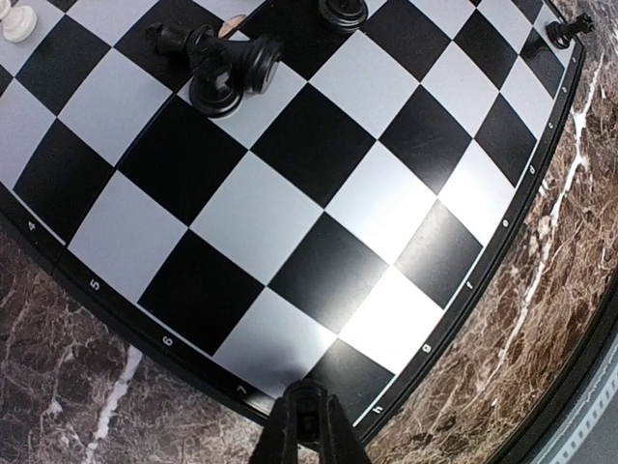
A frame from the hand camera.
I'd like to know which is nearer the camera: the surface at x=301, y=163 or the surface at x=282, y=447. The surface at x=282, y=447.
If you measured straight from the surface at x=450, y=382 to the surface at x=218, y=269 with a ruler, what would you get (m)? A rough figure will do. About 0.13 m.
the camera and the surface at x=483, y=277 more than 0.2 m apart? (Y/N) N.
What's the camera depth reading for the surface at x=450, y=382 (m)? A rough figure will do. About 0.14 m.
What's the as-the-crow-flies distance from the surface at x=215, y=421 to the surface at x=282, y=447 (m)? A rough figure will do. About 0.07 m.
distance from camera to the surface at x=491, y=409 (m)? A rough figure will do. About 0.15 m.
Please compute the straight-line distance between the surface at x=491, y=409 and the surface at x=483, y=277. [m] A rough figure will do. About 0.10 m.
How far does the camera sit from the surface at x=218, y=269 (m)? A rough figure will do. About 0.10 m.
